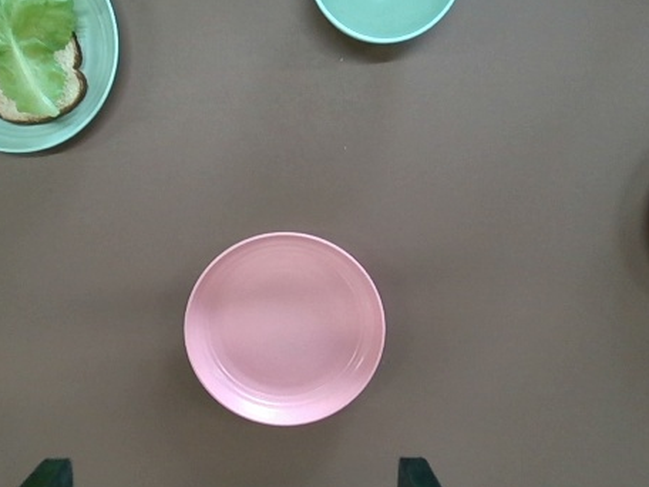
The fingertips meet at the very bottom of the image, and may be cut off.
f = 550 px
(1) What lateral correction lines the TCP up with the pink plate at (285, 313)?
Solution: 23 millimeters right.
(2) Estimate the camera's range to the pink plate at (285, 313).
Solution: 563 millimeters.
